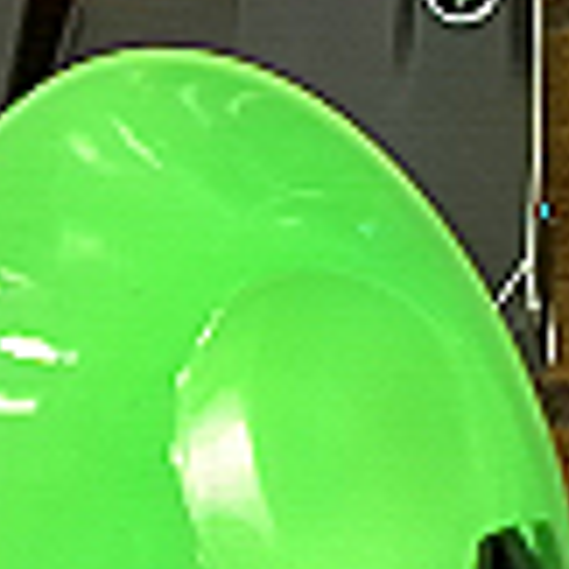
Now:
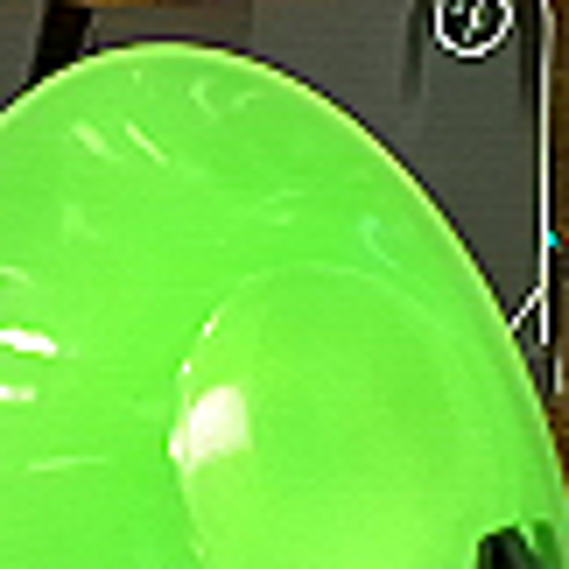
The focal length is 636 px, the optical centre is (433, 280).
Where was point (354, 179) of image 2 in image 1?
moved
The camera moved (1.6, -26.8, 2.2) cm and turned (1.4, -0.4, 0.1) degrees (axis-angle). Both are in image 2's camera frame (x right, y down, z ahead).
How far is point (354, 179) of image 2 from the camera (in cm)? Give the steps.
In image 1: it moved, so can't triangulate
Estimated depth: about 13.8 cm
